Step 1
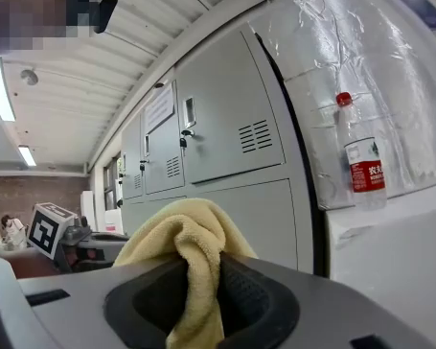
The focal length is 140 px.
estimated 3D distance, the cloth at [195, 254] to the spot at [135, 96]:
206.5 cm
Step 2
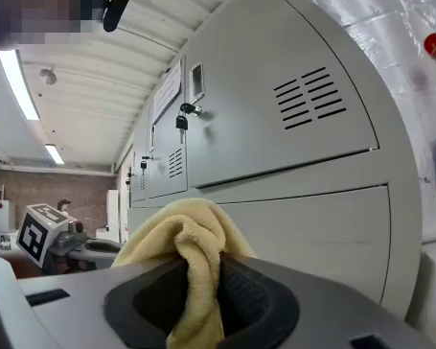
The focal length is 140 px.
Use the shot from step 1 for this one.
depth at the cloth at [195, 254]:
8.8 cm
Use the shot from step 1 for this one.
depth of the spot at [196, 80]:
43.1 cm
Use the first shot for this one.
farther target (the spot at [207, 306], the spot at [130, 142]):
The spot at [130, 142]
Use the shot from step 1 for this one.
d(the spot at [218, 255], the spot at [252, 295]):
3.7 cm
